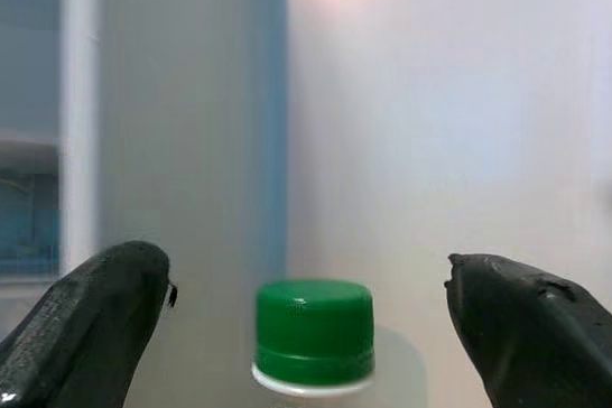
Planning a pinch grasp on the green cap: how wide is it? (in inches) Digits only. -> 1
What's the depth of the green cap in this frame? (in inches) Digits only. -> 3
